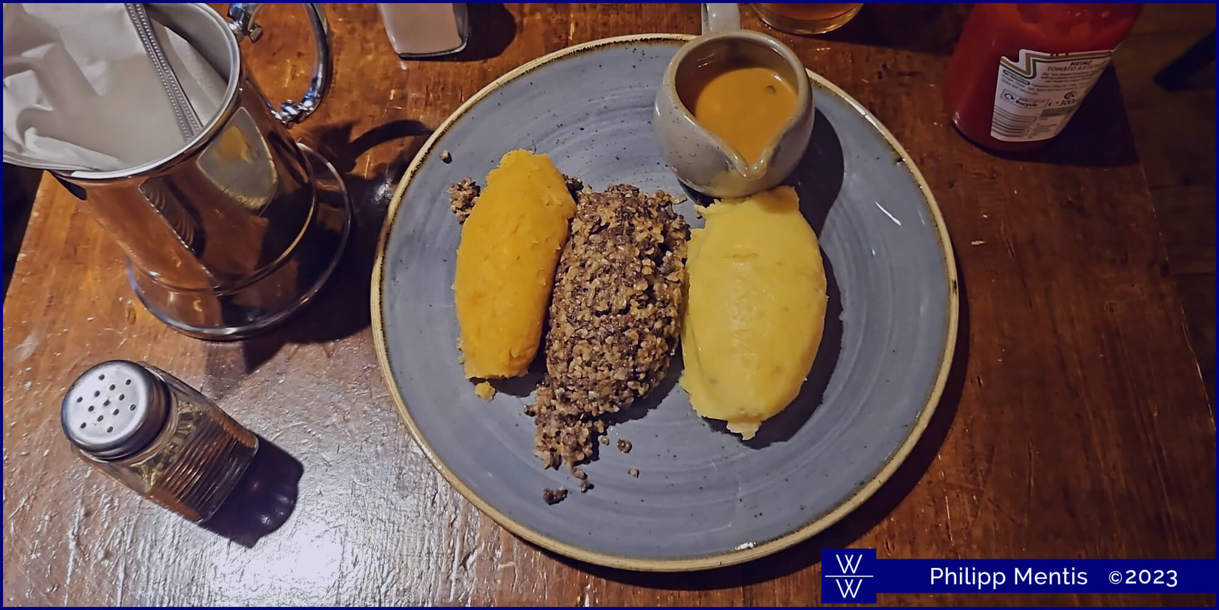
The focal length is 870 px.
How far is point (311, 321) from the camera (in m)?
0.451
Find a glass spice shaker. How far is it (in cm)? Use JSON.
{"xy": [157, 435], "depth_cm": 36.6}
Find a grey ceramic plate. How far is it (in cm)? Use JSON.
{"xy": [669, 439], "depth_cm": 40.5}
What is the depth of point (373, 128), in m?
0.495
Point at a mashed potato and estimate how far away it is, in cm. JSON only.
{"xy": [752, 308], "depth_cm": 39.6}
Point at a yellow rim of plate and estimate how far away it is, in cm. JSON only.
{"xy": [643, 561], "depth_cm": 37.5}
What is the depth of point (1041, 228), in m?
0.455
